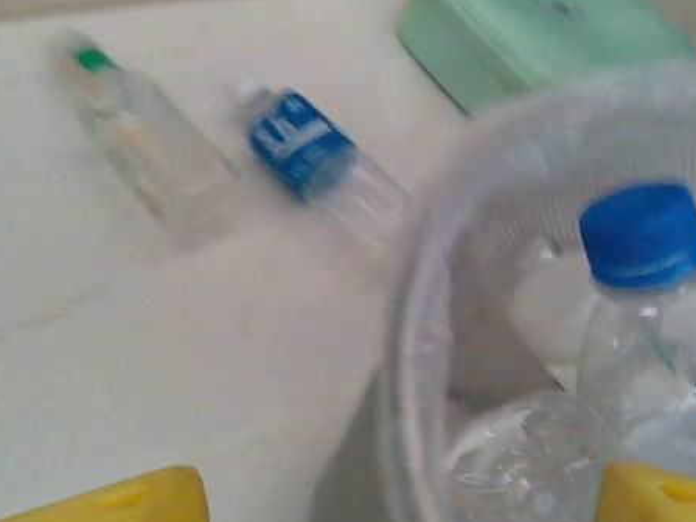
What's the camera depth reading for the surface at <179, 510>? Roughly is fine.
9 cm
What's the camera depth reading for the surface at <507, 0>? Roughly is fine.
59 cm
What's the camera depth reading for the surface at <376, 247>? Roughly is fine.
51 cm
What's the camera depth reading for the surface at <306, 173>? Roughly is fine.
48 cm
What's the camera depth reading for the surface at <255, 176>? Roughly is fine.
52 cm
What's the camera depth reading for the surface at <665, 358>? Roughly is fine.
18 cm
